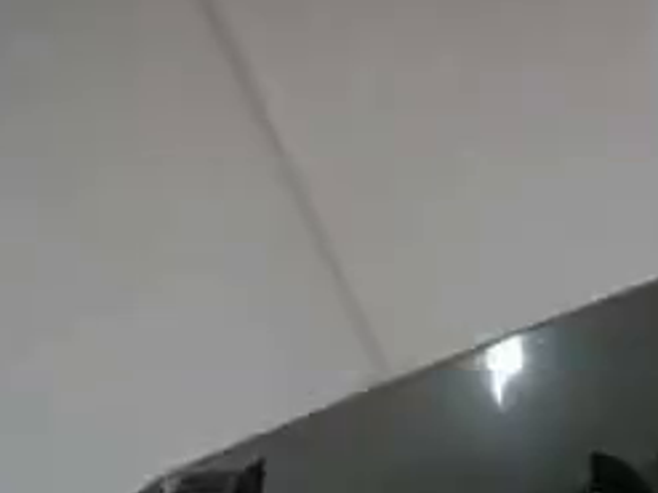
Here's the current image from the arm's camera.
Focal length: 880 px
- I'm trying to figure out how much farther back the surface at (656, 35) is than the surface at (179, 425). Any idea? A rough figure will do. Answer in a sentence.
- The extra depth of the surface at (656, 35) over the surface at (179, 425) is 0.6 metres.
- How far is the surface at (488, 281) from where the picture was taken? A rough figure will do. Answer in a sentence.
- The distance between the lens and the surface at (488, 281) is 1.6 metres.
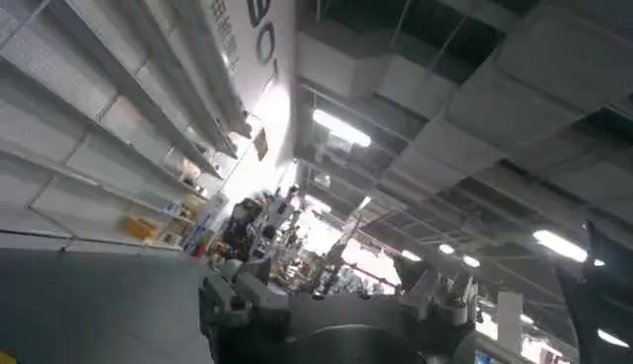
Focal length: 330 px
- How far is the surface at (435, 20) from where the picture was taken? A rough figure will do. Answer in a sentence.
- The distance between the lens and the surface at (435, 20) is 4.1 metres.
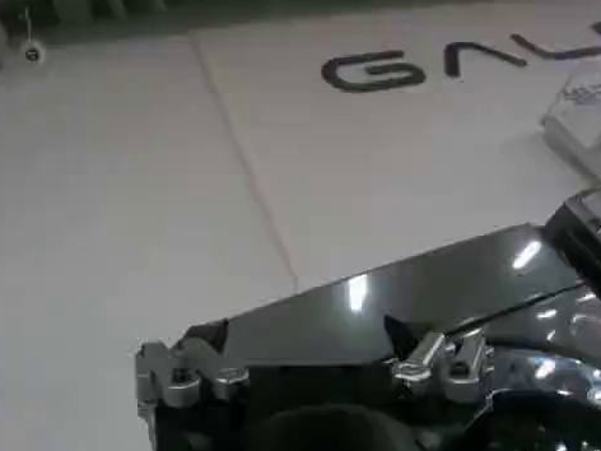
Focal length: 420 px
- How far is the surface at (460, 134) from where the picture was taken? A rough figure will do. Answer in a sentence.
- The distance between the lens and the surface at (460, 134) is 2.2 metres.
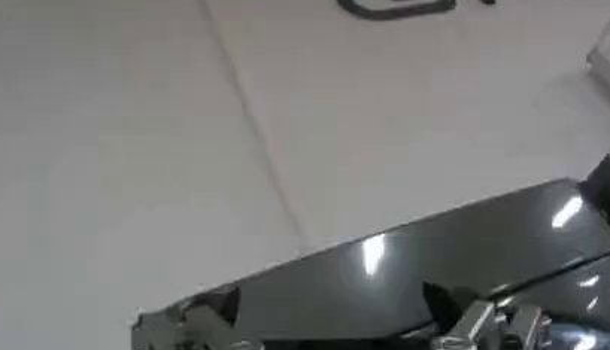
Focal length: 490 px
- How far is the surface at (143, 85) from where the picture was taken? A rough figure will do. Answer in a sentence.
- The distance between the lens and the surface at (143, 85) is 1.9 metres.
